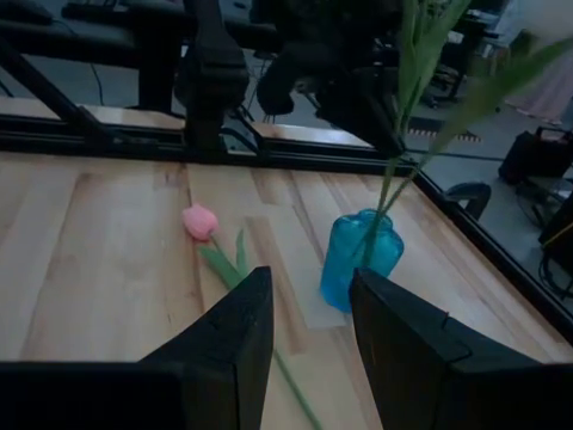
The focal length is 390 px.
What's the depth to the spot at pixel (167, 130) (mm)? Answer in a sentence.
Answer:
The estimated depth of the spot at pixel (167, 130) from the camera is 587 mm.
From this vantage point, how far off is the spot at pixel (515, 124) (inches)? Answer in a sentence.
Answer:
The spot at pixel (515, 124) has a depth from the camera of 178.9 in.
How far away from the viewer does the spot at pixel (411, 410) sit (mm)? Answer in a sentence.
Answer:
The spot at pixel (411, 410) has a depth from the camera of 70 mm.
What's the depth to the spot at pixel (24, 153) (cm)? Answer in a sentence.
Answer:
The distance between the lens and the spot at pixel (24, 153) is 49.2 cm.
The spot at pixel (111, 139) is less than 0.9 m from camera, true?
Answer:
yes
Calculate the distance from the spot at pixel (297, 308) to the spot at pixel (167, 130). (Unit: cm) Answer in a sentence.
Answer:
The segment joining the spot at pixel (297, 308) and the spot at pixel (167, 130) has a length of 35.9 cm.
